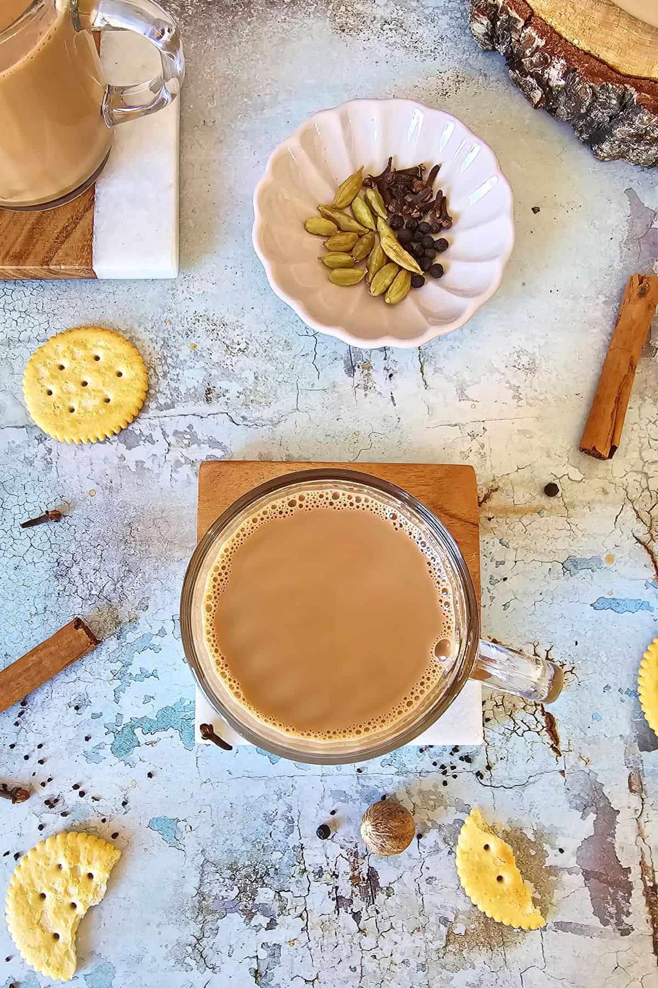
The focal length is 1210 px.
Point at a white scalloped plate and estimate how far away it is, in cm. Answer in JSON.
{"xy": [371, 149], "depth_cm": 43.8}
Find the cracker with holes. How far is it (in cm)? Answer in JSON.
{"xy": [56, 898], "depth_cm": 42.6}
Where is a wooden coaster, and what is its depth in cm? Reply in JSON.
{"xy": [412, 477], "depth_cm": 42.4}
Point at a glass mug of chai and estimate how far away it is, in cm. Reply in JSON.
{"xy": [338, 621], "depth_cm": 40.0}
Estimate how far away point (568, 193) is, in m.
0.453
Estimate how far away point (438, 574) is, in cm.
40.3
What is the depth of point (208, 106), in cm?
45.4
